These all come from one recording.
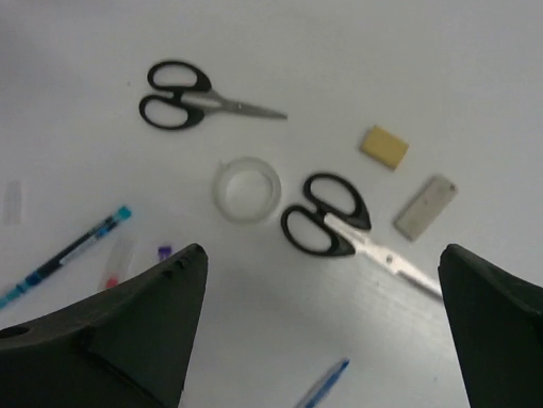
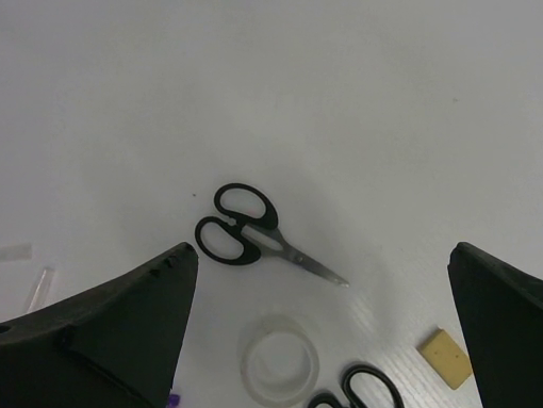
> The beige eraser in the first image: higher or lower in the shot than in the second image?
higher
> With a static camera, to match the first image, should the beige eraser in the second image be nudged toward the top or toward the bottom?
toward the top
